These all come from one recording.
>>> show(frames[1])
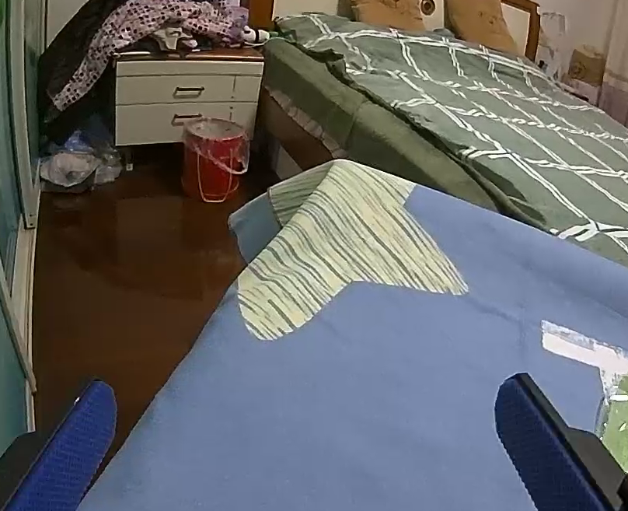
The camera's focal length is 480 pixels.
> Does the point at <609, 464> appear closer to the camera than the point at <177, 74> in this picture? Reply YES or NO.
YES
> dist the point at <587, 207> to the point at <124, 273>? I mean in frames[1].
4.3 feet
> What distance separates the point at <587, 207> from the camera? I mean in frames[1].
3.3 feet
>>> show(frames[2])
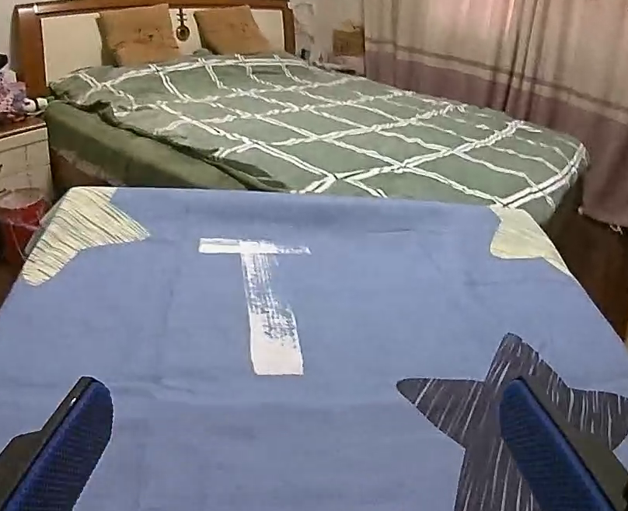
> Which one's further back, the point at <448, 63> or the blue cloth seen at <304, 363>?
The point at <448, 63>
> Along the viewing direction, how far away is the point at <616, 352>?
1.4 feet
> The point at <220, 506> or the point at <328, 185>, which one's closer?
The point at <220, 506>
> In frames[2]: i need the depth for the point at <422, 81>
10.9 feet
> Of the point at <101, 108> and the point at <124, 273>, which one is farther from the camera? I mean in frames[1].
The point at <101, 108>
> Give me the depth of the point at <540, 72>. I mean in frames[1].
7.9 feet
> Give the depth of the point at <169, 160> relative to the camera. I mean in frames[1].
6.4 feet
